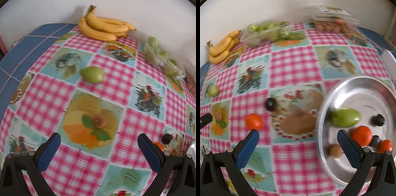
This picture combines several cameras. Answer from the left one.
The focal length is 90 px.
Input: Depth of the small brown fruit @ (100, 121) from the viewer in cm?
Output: 15.9
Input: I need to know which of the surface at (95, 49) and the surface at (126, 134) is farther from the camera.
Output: surface at (95, 49)
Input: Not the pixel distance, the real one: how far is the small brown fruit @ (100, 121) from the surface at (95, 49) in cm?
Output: 22.1
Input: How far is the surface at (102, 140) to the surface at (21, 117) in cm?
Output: 19.2
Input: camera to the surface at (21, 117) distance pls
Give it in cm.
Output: 16.0
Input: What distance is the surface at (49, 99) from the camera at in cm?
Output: 18.6
